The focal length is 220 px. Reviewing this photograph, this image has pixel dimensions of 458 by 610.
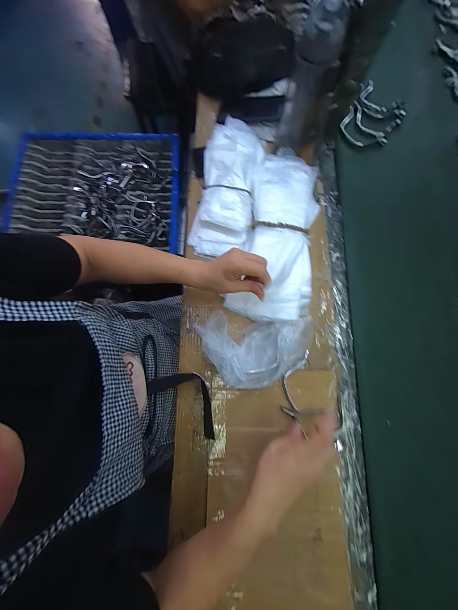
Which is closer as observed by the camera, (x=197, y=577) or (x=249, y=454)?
(x=197, y=577)

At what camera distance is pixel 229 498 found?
1.255 ft

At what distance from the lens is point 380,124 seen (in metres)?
0.546

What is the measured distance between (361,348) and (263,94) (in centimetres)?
71.8

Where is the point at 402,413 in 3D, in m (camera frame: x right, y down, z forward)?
(0.405, 0.254, 0.509)

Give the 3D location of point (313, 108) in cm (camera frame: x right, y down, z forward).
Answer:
(17.7, -41.2, 45.8)

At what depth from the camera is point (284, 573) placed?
14.33 inches

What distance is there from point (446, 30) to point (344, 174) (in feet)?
1.769

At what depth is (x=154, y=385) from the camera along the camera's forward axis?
0.397 meters

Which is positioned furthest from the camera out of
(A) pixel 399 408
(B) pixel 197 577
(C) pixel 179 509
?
(A) pixel 399 408

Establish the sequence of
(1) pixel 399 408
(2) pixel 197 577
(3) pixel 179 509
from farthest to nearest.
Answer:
(1) pixel 399 408
(3) pixel 179 509
(2) pixel 197 577

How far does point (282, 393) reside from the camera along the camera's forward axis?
1.401 feet

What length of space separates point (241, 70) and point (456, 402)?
2.988 ft

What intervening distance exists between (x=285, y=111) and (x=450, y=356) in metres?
0.684

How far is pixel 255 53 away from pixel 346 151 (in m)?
0.315

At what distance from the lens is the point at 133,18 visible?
0.702 metres

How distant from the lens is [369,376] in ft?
1.919

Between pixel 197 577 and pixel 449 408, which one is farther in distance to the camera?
pixel 449 408

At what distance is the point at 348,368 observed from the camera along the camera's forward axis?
0.438 metres

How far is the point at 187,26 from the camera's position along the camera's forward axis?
61.9 cm

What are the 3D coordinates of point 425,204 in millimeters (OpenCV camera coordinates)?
(473, -243, 525)

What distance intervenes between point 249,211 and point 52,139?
0.865 meters
